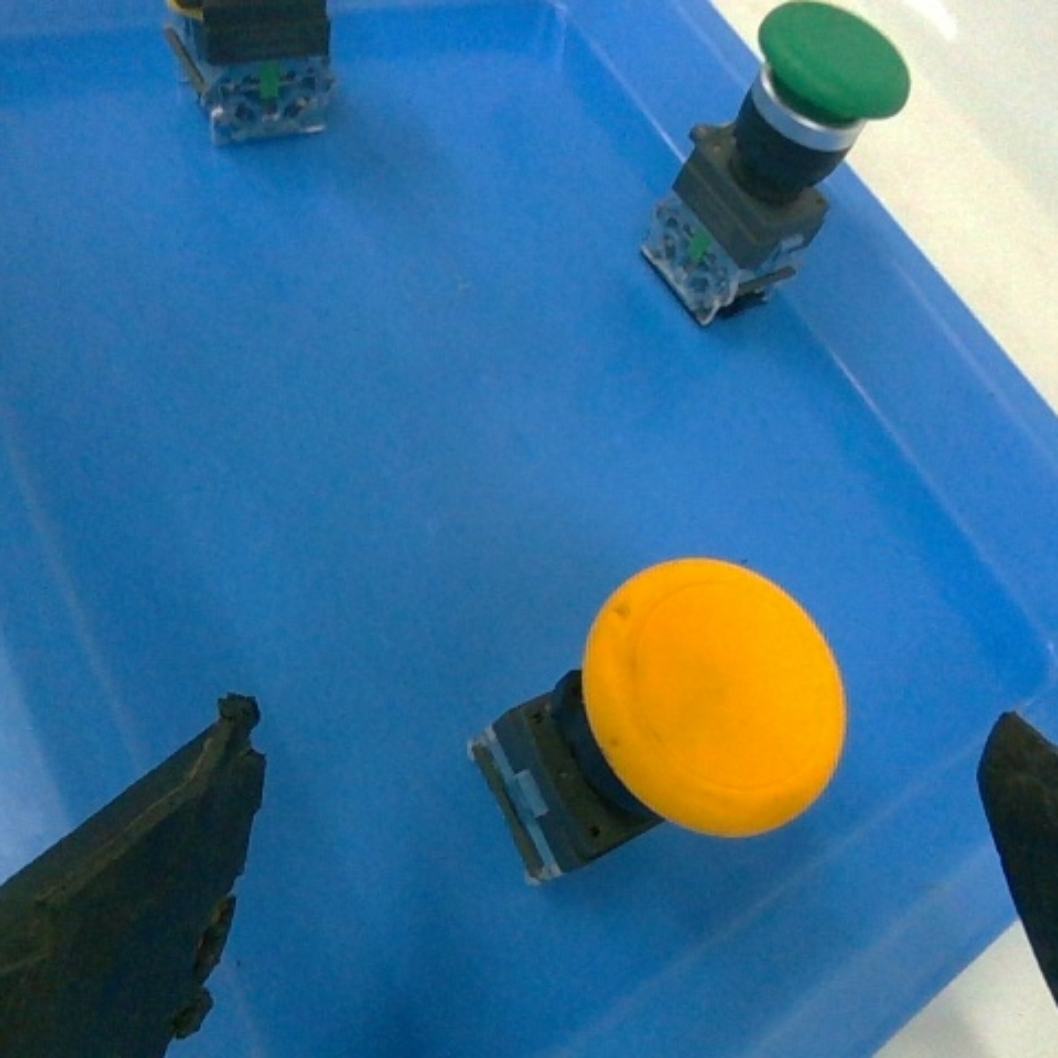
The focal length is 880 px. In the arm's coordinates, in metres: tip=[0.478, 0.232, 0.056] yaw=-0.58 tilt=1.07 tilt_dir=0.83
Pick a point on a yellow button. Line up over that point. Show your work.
Yellow button: at (710, 677)
Spot straight below the gripper: (592, 765)
Gap right in the image ≈ 0.015 m
Gap up in the image ≈ 0.012 m
Image right, in the arm's axes = (cos(yaw), sin(yaw)) = (cos(-0.58), sin(-0.58)) = (0.836, -0.548)
Image up, in the arm's axes = (-sin(yaw), cos(yaw)) = (0.548, 0.836)
Move = gap right × image right + gap up × image up = 0.015 × (0.836, -0.548) + 0.012 × (0.548, 0.836) = (0.019, 0.002) m
Target = tip + move = (0.478, 0.232) + (0.019, 0.002) = (0.497, 0.234) m
Distance to move = √(0.019² + 0.002²) = 0.019 m
Lined up before moving (within 0.02 m)? 0.019 < 0.02, so yes
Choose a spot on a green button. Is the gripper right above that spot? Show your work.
Green button: at (838, 71)
Spot straight below the gripper: (592, 765)
Gap right in the image ≈ 0.058 m
Gap up in the image ≈ 0.160 m
Image right, in the arm's axes = (cos(yaw), sin(yaw)) = (cos(-0.58), sin(-0.58)) = (0.836, -0.548)
Image up, in the arm's axes = (-sin(yaw), cos(yaw)) = (0.548, 0.836)
Move = gap right × image right + gap up × image up = 0.058 × (0.836, -0.548) + 0.160 × (0.548, 0.836) = (0.136, 0.102) m
Target = tip + move = (0.478, 0.232) + (0.136, 0.102) = (0.614, 0.334) m
Distance to move = √(0.136² + 0.102²) = 0.170 m
Lined up (within 0.02 m)? 0.170 ≥ 0.02, so no
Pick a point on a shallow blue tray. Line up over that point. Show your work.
Shallow blue tray: at (318, 424)
Spot straight below the gripper: (592, 765)
Gap right in the image ≈ -0.042 m
Gap up in the image ≈ 0.095 m
Image right, in the arm's axes = (cos(yaw), sin(yaw)) = (cos(-0.58), sin(-0.58)) = (0.836, -0.548)
Image up, in the arm's axes = (-sin(yaw), cos(yaw)) = (0.548, 0.836)
Move = gap right × image right + gap up × image up = -0.042 × (0.836, -0.548) + 0.095 × (0.548, 0.836) = (0.017, 0.102) m
Target = tip + move = (0.478, 0.232) + (0.017, 0.102) = (0.495, 0.334) m
Distance to move = √(0.017² + 0.102²) = 0.103 m
Lined up before moving (within 0.02 m)? 0.103 ≥ 0.02, so no
